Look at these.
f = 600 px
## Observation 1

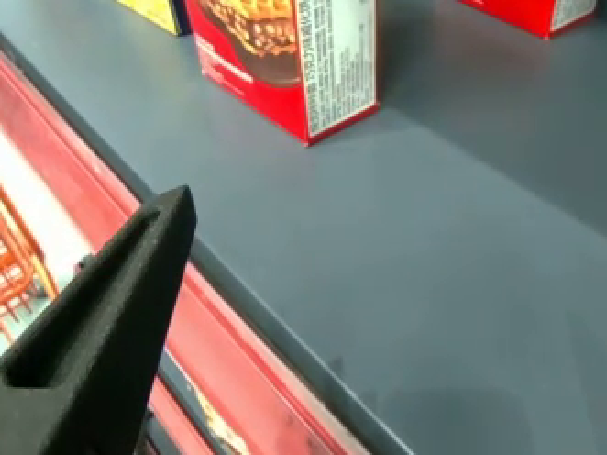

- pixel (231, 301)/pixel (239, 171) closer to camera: pixel (231, 301)
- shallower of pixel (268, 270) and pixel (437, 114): pixel (268, 270)
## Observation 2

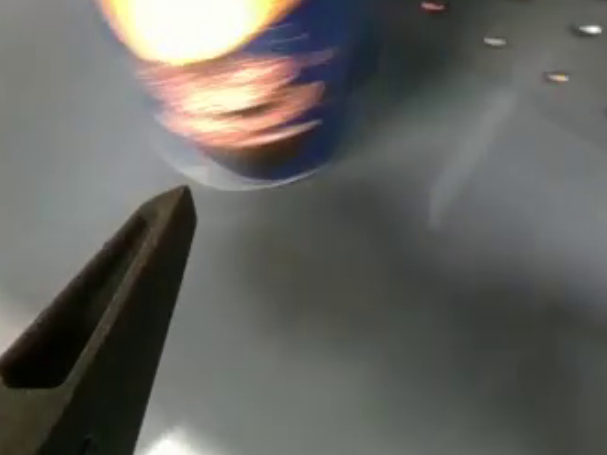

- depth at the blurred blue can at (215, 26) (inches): 5.6
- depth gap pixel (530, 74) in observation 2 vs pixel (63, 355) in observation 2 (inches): 5.0
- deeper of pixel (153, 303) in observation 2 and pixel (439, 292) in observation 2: pixel (439, 292) in observation 2
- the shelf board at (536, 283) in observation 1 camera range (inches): 8.9
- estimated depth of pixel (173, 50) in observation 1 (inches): 15.9
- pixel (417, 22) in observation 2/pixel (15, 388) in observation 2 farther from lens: pixel (417, 22) in observation 2
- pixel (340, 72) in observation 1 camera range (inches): 11.7
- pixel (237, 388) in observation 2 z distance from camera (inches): 7.8
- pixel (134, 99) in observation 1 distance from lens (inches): 14.3
